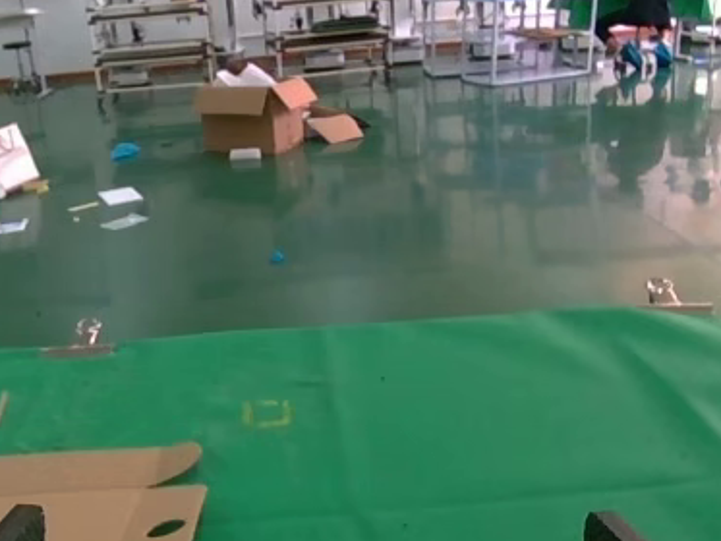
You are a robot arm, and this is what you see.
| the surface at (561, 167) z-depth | 408.4 centimeters |
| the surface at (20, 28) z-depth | 607.8 centimeters |
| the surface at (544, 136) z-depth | 469.3 centimeters |
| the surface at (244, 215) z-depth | 344.0 centimeters |
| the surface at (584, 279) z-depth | 281.5 centimeters |
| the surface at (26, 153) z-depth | 361.1 centimeters |
